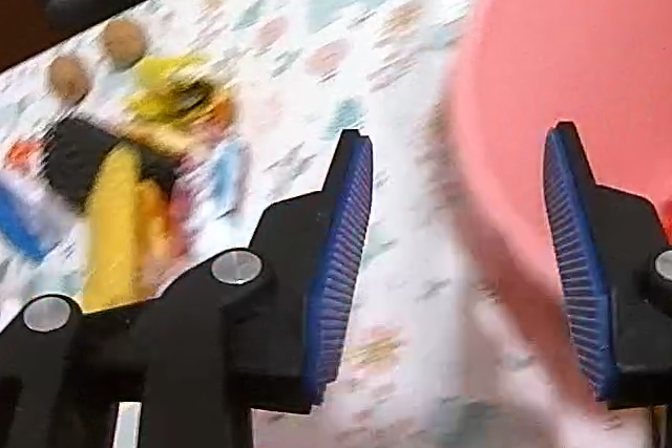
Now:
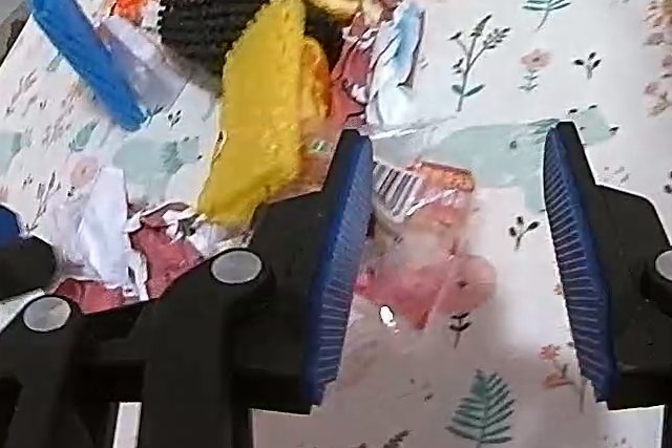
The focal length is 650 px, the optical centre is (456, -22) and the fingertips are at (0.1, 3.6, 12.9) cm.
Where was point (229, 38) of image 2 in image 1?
[89, 185]
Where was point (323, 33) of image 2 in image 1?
[163, 174]
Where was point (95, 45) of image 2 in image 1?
out of view
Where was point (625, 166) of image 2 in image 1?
[402, 273]
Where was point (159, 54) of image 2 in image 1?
[48, 196]
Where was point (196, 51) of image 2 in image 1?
[73, 195]
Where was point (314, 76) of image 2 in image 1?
[154, 214]
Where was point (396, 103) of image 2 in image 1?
[218, 232]
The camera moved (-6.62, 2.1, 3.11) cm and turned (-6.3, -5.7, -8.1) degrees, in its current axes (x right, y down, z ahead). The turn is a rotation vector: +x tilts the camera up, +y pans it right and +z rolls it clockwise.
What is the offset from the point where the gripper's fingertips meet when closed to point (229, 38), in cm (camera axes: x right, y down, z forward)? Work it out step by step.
Match in image 1: (89, 185)
Lens distortion: too large to triangulate
Depth ≈ 27.4 cm
Right of the camera ≈ -10.0 cm
Down from the camera ≈ 2.6 cm
From the fingertips = (right, down, depth) - fingertips = (-10.0, 2.6, 27.4) - (0.1, 3.6, 12.9) = (-10.1, -1.0, 14.5) cm
Is that point where the fingertips would close? no
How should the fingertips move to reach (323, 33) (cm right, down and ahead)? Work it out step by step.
Match in image 1: (163, 174)
Lens distortion: too large to triangulate
Depth ≈ 26.8 cm
Right of the camera = (x - centre x) * depth / focal length = (323 - 456) * 26.8 / 650 = -5.5 cm
Down from the camera = (y - centre y) * depth / focal length = (33 - (-22)) * 26.8 / 650 = 2.3 cm
From the fingertips = (right, down, depth) - fingertips = (-5.5, 2.3, 26.8) - (0.1, 3.6, 12.9) = (-5.6, -1.3, 13.9) cm
Is that point where the fingertips would close? no
